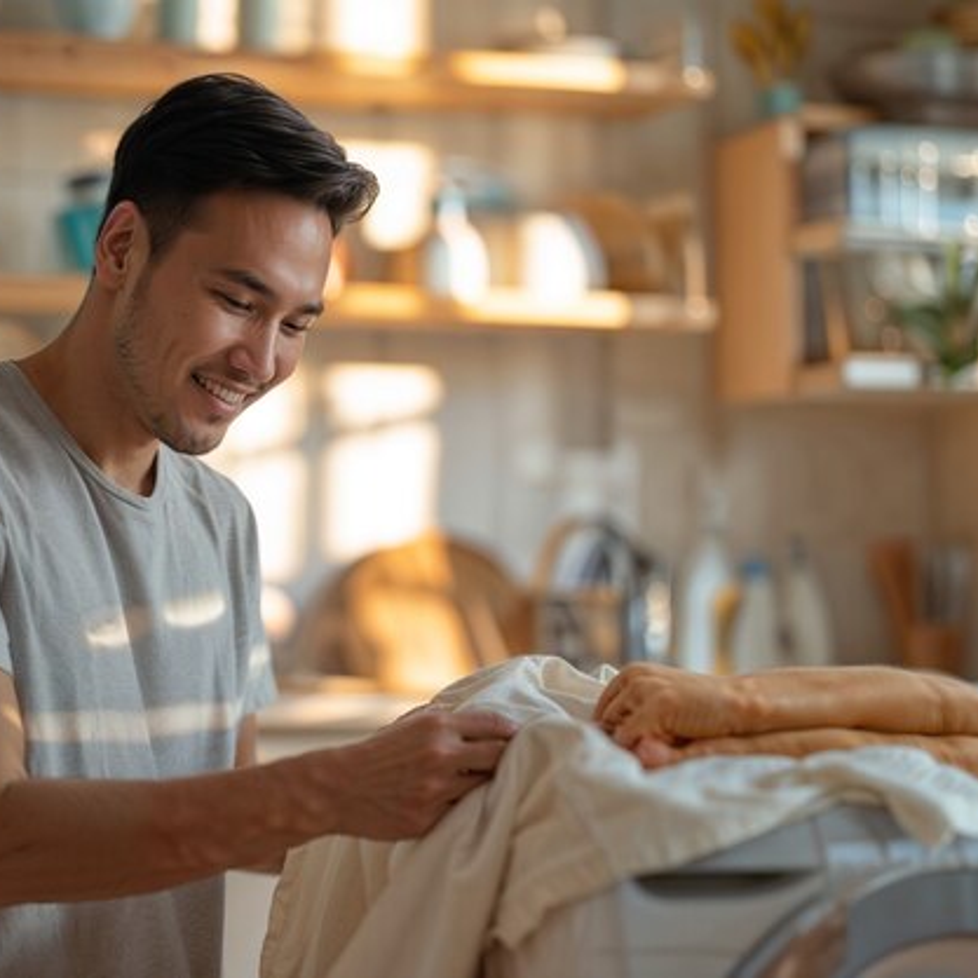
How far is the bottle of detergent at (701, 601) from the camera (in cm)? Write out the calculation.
Endpoints: (717, 531), (691, 671)
Actual size ~ 26.3 cm
Size in the image = sqrt((717 - 691)**2 + (671 - 531)**2) = 142 px
Focal length ~ 2170 px
Distance from the camera = focal length * actual size / size in the image = 2170 * 26.3 / 142 = 401.9 cm
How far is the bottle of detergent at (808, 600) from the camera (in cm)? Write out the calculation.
Endpoints: (797, 536), (812, 665)
Actual size ~ 24.3 cm
Size in the image = sqrt((812 - 797)**2 + (665 - 536)**2) = 130 px
Distance from the camera = focal length * actual size / size in the image = 2170 * 24.3 / 130 = 405.6 cm
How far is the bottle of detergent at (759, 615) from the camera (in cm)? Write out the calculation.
Endpoints: (747, 559), (758, 670)
Actual size ~ 20.5 cm
Size in the image = sqrt((758 - 747)**2 + (670 - 559)**2) = 112 px
Distance from the camera = focal length * actual size / size in the image = 2170 * 20.5 / 112 = 397.2 cm
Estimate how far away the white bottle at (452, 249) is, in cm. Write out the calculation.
Endpoints: (454, 183), (454, 300)
Actual size ~ 20.3 cm
Size in the image = 300 - 183 = 117 px
Distance from the camera = focal length * actual size / size in the image = 2170 * 20.3 / 117 = 376.5 cm
